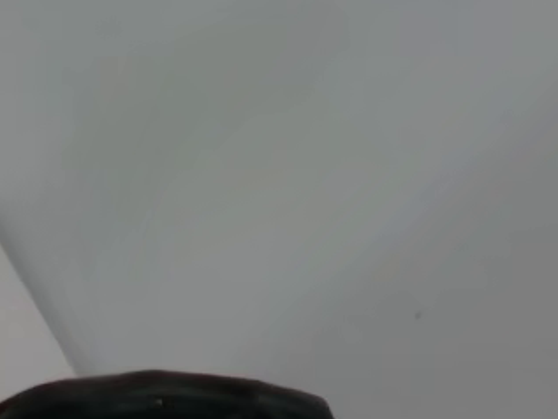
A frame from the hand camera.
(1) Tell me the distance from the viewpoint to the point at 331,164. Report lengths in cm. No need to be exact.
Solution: Maybe 53 cm.
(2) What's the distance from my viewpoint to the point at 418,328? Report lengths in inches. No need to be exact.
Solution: Roughly 19 in.
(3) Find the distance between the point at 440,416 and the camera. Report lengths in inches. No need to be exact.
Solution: Roughly 19 in.
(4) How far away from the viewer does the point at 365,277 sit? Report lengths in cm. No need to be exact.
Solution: That's 51 cm.
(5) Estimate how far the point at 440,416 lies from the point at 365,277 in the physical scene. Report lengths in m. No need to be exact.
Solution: Roughly 0.07 m in a straight line.
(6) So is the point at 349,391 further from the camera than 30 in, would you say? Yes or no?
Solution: No.
